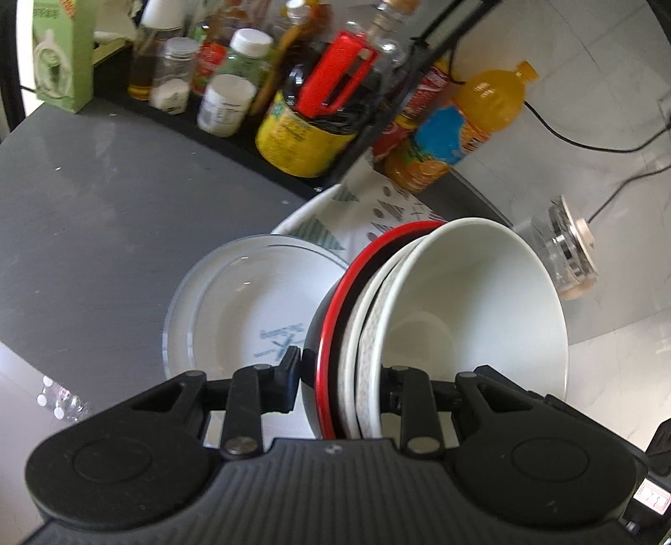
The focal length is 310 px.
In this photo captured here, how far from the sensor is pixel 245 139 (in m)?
0.33

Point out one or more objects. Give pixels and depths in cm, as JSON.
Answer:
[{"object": "nested bowls", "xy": [440, 318], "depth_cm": 19.6}, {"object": "table", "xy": [84, 218], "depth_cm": 22.6}, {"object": "plates", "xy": [251, 302], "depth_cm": 27.3}]

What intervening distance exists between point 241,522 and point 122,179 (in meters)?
0.33

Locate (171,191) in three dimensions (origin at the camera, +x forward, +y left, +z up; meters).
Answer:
(0.284, 0.166, 0.091)

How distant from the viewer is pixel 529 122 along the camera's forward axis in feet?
1.24

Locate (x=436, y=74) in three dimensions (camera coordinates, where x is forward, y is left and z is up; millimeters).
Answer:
(319, -133, 262)

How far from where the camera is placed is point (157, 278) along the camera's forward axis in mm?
250

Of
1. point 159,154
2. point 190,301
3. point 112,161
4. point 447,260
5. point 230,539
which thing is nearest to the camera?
point 230,539

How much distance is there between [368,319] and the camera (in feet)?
0.38

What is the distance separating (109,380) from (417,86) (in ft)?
1.20

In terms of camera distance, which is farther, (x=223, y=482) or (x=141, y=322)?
(x=141, y=322)

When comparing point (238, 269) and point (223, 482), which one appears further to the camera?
point (238, 269)

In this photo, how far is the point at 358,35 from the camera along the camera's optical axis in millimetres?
205

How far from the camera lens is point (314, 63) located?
24.2 cm

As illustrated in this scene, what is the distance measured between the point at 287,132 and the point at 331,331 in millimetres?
244

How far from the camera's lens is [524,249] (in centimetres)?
14.8

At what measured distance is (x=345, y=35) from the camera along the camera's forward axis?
0.673 feet

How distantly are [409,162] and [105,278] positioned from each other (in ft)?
1.34
